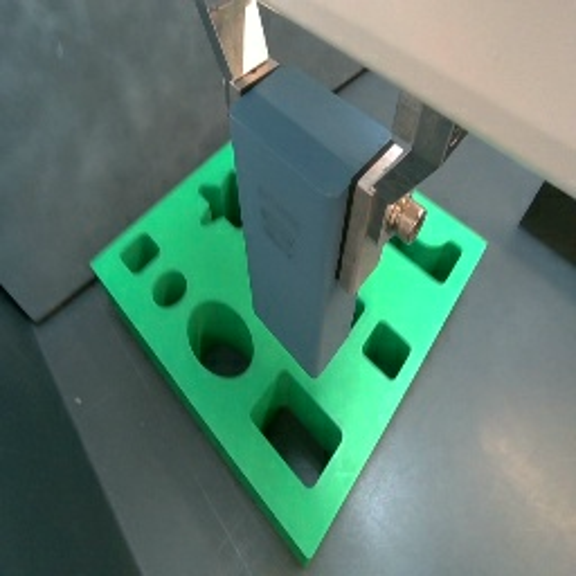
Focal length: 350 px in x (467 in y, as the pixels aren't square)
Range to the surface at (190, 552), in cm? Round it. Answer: Roughly 24 cm
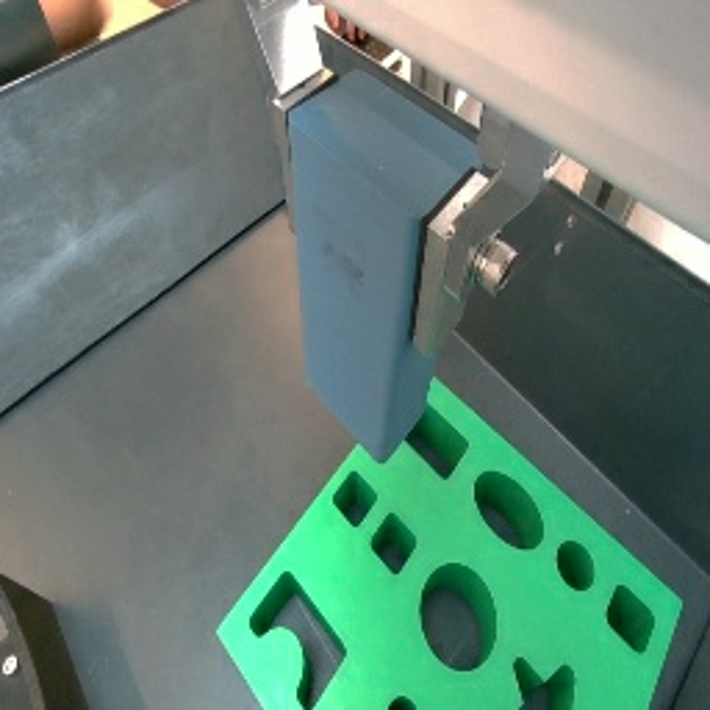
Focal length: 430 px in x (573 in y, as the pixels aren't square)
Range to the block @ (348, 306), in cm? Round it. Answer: Roughly 15 cm
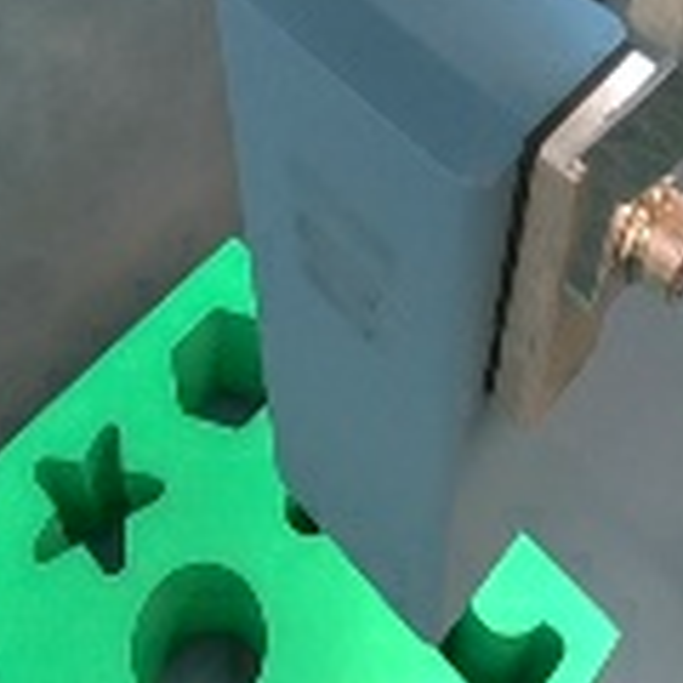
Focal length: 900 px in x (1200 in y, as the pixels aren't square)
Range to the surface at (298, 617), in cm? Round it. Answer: Roughly 35 cm
